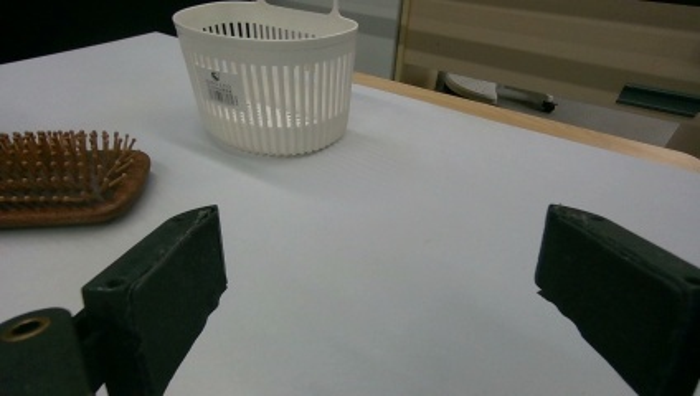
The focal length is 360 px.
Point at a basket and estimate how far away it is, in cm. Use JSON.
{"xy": [269, 75], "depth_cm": 26.7}
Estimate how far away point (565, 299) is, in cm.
8.8
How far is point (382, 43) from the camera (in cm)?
145.5
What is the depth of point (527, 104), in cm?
188.1
